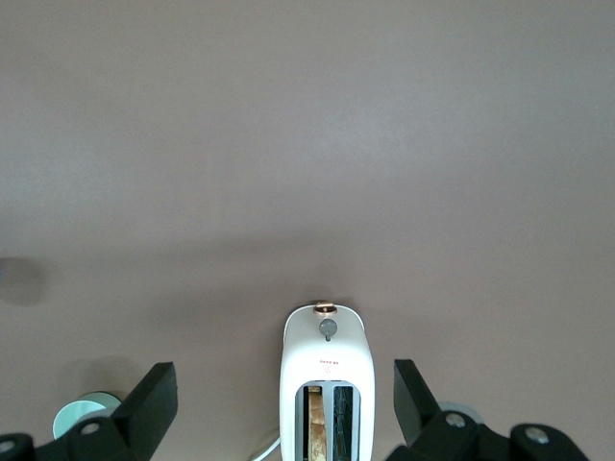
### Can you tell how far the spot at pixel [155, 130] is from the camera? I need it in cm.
about 60.8 centimeters

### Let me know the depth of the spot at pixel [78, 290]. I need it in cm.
about 65.4 centimeters

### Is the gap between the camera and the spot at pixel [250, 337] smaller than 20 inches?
nope

